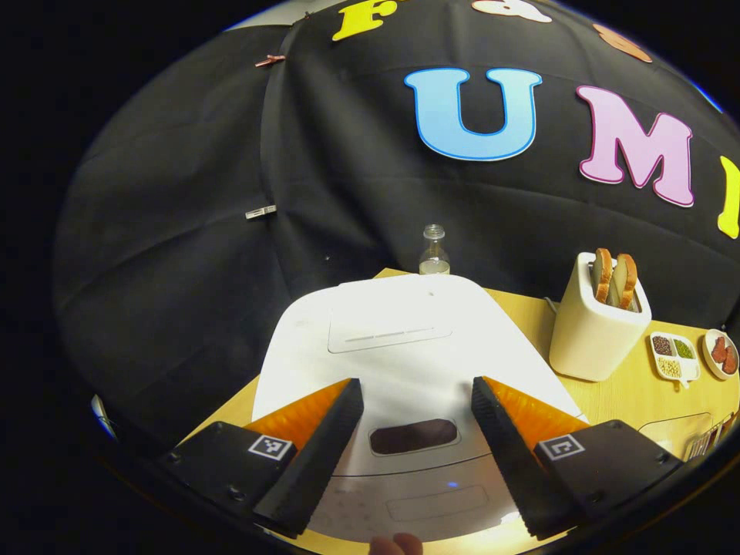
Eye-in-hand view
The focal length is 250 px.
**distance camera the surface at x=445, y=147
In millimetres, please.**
477

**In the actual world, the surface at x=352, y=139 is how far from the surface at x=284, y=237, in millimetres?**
439

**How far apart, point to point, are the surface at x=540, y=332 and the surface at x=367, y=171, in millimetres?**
614

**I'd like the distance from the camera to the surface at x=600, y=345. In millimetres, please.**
215

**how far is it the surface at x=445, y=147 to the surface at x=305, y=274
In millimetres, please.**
651

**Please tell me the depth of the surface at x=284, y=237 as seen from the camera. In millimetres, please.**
824

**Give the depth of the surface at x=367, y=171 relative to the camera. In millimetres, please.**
606

